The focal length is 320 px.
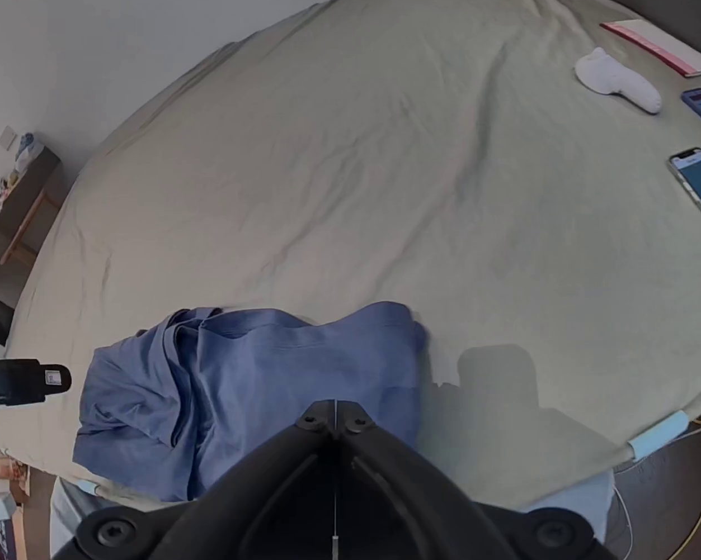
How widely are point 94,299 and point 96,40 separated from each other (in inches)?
52.14

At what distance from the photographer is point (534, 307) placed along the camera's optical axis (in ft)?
0.707

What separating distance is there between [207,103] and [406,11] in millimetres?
575

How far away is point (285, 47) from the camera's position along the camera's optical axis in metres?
0.727

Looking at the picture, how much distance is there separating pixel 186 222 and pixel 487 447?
47.5 cm

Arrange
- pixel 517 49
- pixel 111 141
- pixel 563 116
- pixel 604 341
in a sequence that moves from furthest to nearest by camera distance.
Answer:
pixel 111 141
pixel 517 49
pixel 563 116
pixel 604 341

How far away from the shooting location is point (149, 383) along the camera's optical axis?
279mm

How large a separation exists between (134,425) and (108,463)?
0.167ft

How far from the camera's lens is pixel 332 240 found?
0.317m

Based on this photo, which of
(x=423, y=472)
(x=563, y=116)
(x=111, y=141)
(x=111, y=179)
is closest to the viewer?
(x=423, y=472)

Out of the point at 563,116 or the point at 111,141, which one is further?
the point at 111,141

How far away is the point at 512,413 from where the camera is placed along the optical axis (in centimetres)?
18.8

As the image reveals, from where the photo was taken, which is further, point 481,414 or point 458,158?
point 458,158

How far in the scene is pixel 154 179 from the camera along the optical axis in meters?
0.586

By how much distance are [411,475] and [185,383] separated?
0.274 metres

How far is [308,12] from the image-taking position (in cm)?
90.4

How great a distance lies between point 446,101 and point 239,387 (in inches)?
15.99

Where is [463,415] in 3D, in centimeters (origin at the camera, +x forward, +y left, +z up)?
(20.0, -7.9, -9.4)

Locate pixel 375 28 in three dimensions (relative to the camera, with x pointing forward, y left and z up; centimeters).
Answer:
(58.3, -6.6, 58.1)

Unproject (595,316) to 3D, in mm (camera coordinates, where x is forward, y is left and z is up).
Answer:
(193, -184, -29)

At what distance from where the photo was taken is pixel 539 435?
0.570 feet

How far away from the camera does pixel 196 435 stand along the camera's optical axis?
246 mm

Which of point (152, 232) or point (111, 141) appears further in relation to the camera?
point (111, 141)
